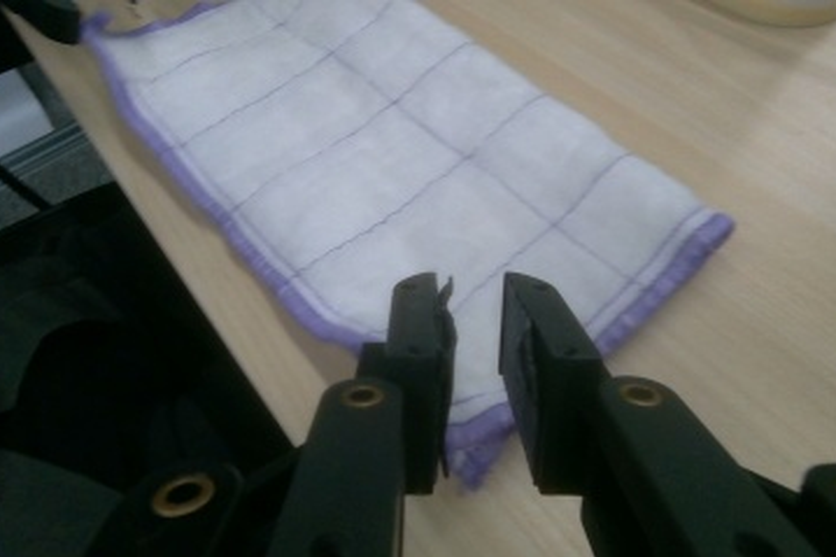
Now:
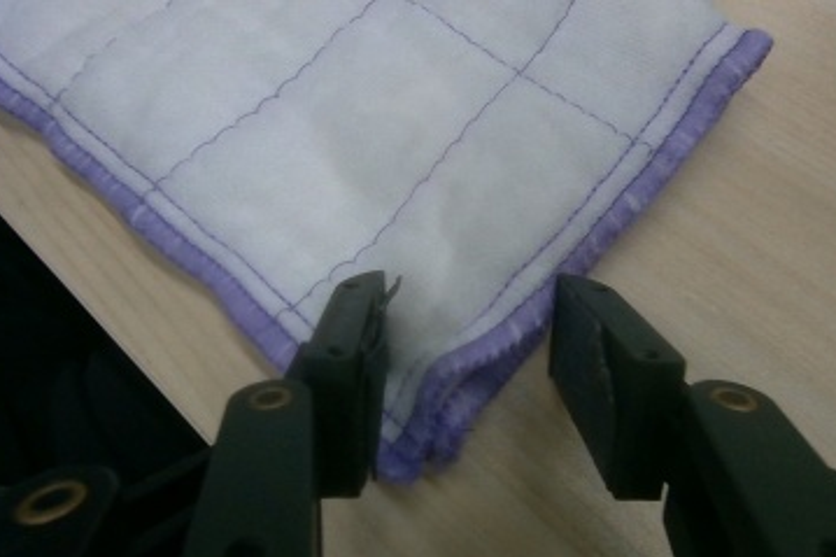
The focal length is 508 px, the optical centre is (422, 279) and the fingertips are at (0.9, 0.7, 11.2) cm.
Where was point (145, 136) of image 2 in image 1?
[295, 239]
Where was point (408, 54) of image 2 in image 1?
[477, 204]
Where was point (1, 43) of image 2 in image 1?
[206, 165]
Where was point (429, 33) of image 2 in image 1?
[493, 191]
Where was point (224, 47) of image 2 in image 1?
[354, 187]
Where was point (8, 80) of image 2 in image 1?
[206, 190]
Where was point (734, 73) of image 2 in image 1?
[703, 241]
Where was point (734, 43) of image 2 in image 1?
[706, 221]
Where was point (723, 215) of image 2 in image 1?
[694, 343]
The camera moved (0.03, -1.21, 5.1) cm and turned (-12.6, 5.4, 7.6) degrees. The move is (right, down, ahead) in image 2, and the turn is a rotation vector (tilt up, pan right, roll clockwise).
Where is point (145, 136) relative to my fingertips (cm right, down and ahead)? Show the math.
In image 1: (295, 239)
Lens distortion: small
With the camera's turn undone = (295, 239) rotated by (12.6, -5.4, -7.6) degrees = (224, 142)
Disparity in x = 224 - 145 = 79 px
Pixels from centre = 224 - 422 = -198 px
Depth = (focal length * move right - pixels from centre * move ahead) / disparity = (508 * 0.03 - (-198) * 5.1) / 79 = (15.24 - (-1009.8)) / 79 = 1025.04 / 79 = 13.0 cm
Right of the camera = (x - centre x) * depth / focal length = (145 - 422) * 13.0 / 508 = -7.1 cm
Down from the camera = (y - centre y) * depth / focal length = (136 - 279) * 13.0 / 508 = -3.7 cm
From the fingertips = (right, down, depth) - fingertips = (-7.1, -3.7, 13.0) - (0.9, 0.7, 11.2) = (-8.0, -4.4, 1.8) cm
Is that point where the fingertips would close? no
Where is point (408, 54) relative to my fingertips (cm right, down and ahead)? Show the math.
In image 1: (477, 204)
Lens distortion: small
With the camera's turn undone = (477, 204) rotated by (12.6, -5.4, -7.6) degrees = (412, 81)
Disparity in y = 81 - 54 = 27 px
Pixels from centre = 81 - 279 = -198 px
Depth = (focal length * move down - pixels from centre * move ahead) / disparity = (508 * (-1.21) - (-198) * 5.1) / 27 = (-614.68 - (-1009.8)) / 27 = 395.12 / 27 = 14.6 cm
Right of the camera = (x - centre x) * depth / focal length = (408 - 422) * 14.6 / 508 = -0.4 cm
Down from the camera = (y - centre y) * depth / focal length = (54 - 279) * 14.6 / 508 = -6.5 cm
From the fingertips = (right, down, depth) - fingertips = (-0.4, -6.5, 14.6) - (0.9, 0.7, 11.2) = (-1.3, -7.2, 3.4) cm
Is that point where the fingertips would close? no
